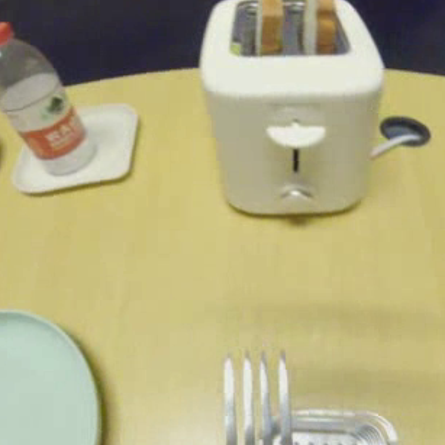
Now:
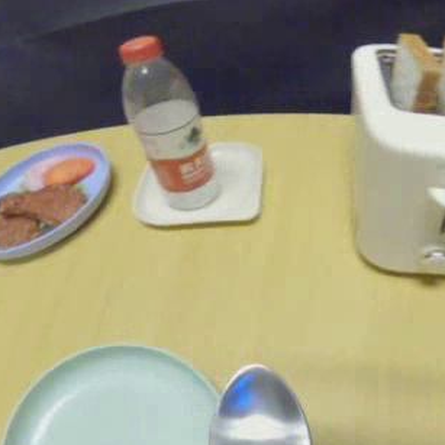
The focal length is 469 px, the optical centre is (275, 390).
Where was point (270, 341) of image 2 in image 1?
[138, 296]
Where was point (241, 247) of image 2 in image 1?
[113, 205]
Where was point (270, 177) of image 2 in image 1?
[142, 134]
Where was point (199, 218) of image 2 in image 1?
[73, 181]
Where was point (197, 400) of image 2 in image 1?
[60, 358]
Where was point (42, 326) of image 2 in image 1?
out of view
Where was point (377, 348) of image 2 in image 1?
[239, 293]
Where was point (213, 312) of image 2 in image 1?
[81, 272]
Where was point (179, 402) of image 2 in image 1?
[44, 361]
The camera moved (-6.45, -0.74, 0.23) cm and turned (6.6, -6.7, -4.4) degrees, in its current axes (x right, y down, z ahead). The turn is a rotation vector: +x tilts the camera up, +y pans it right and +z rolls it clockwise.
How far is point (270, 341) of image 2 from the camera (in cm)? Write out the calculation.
Same point in image 1: (138, 296)
Lens distortion: too large to triangulate
Depth by eye: about 38.9 cm
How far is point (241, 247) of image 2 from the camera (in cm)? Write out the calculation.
Same point in image 1: (113, 205)
Lens distortion: too large to triangulate
Depth by eye: about 43.2 cm
